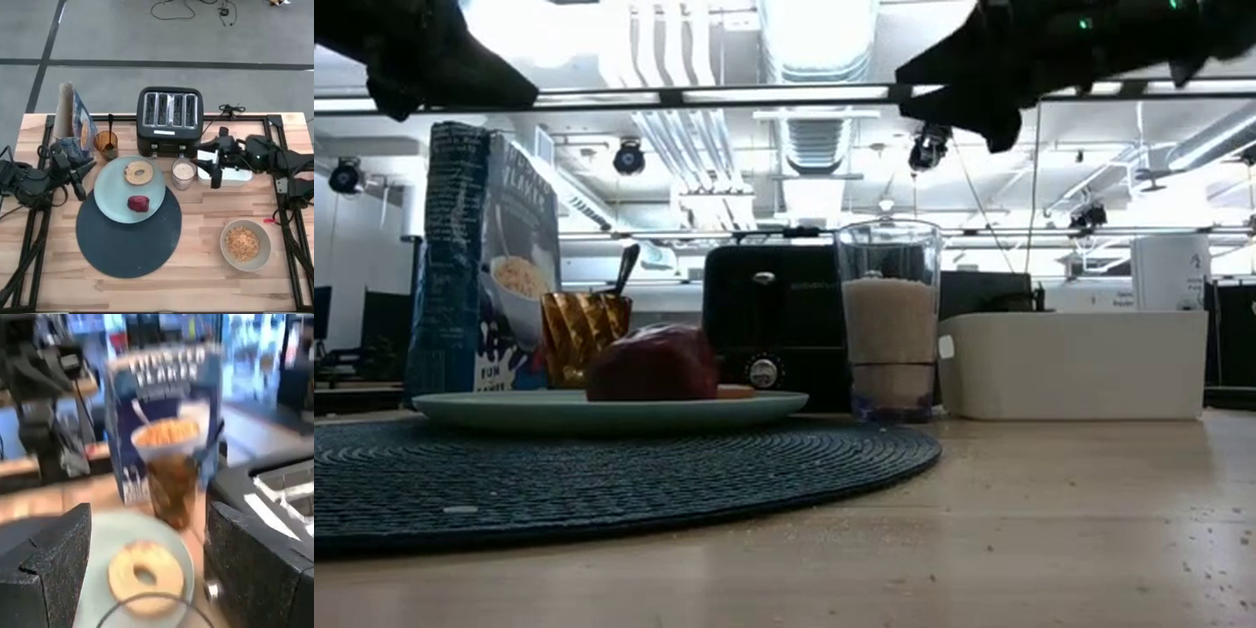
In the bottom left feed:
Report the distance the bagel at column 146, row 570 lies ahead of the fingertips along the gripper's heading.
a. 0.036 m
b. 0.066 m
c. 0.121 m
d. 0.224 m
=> d.
